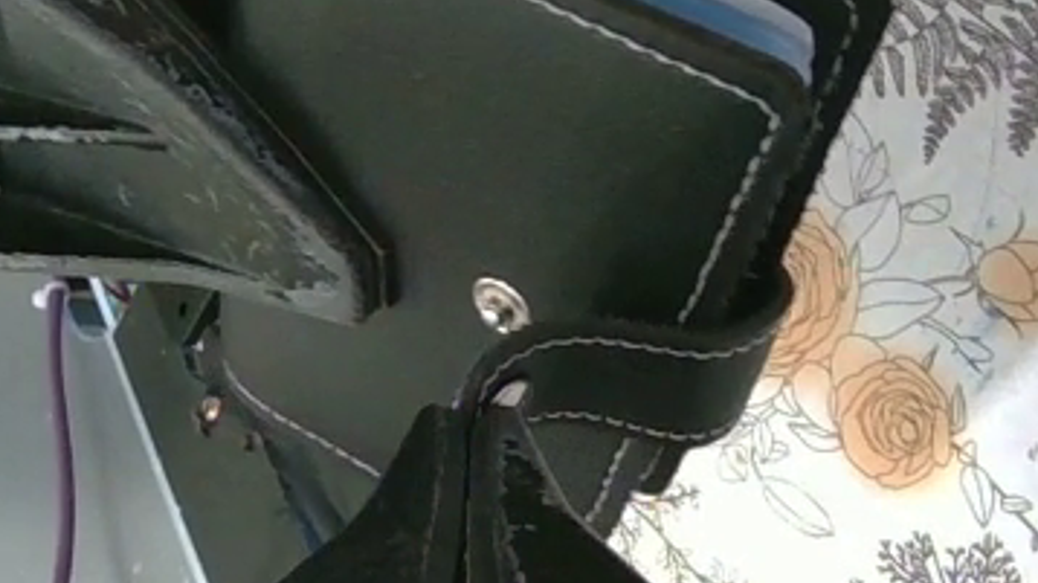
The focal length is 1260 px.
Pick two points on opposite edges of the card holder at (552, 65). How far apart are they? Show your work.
Real span ≈ 7.1 cm
Edge pixels: (262, 99), (784, 286)
Apparent span = √((784 - 262)² + (286 - 99)²) = 554 px
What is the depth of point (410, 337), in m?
0.178
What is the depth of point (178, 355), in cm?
48.1
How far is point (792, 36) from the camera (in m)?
0.134
